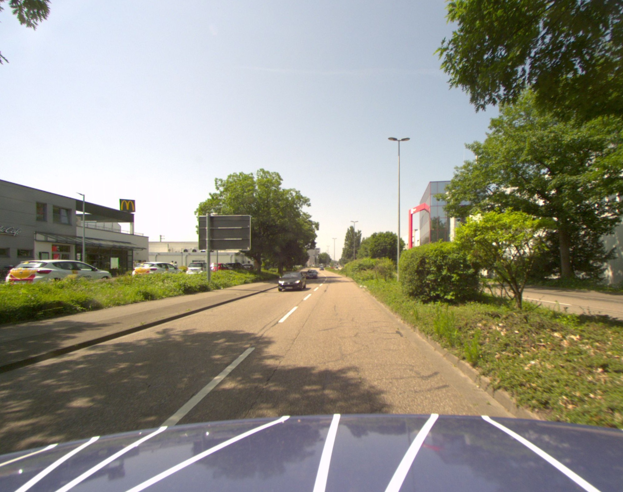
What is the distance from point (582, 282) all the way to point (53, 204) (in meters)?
44.7

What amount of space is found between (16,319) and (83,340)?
8.84ft

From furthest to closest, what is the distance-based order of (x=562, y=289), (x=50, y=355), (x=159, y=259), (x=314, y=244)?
(x=159, y=259) → (x=314, y=244) → (x=562, y=289) → (x=50, y=355)

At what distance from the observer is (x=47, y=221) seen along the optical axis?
93.8 ft

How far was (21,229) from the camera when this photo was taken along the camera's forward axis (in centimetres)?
2637

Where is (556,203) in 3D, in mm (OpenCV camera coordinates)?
(14817, -2568, 16404)

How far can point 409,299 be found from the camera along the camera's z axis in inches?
372

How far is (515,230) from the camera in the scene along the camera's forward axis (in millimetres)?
5394

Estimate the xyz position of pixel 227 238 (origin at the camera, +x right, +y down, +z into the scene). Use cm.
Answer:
(-547, -40, 2008)

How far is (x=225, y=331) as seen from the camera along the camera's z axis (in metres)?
8.07

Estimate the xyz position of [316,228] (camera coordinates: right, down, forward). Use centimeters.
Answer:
(104, -273, 4741)

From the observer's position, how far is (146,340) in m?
7.38

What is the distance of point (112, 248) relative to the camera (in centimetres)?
3457

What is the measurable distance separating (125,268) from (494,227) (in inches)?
1591

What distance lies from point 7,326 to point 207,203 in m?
25.7

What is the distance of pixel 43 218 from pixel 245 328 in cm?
3039

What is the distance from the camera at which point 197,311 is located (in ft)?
37.3

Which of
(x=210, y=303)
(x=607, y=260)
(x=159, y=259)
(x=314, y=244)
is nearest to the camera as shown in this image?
(x=210, y=303)

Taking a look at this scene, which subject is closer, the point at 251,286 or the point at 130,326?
the point at 130,326

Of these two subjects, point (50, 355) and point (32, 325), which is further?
point (32, 325)

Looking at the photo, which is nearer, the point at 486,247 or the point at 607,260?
the point at 486,247

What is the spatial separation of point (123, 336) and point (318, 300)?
8797mm

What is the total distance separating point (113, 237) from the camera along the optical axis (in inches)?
1416
